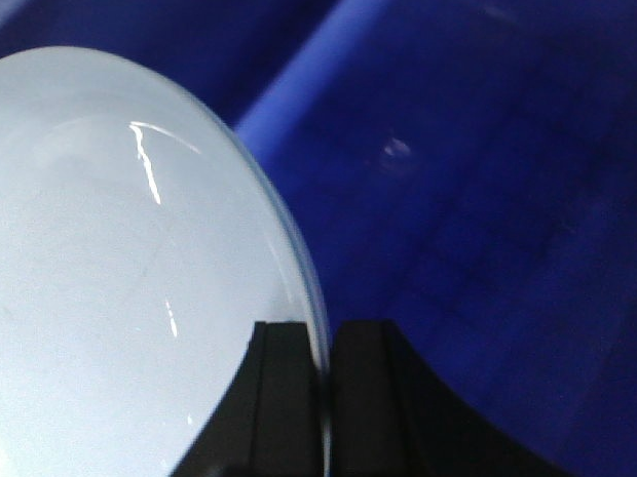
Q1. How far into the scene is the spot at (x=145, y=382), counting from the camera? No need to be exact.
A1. 15 cm

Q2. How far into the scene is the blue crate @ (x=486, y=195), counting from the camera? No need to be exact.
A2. 35 cm

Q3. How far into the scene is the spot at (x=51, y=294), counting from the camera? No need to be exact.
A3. 16 cm

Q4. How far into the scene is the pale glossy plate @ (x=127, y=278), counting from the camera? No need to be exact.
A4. 15 cm

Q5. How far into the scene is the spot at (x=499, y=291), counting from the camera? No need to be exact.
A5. 33 cm

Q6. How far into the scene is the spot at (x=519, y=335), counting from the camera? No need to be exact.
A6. 31 cm

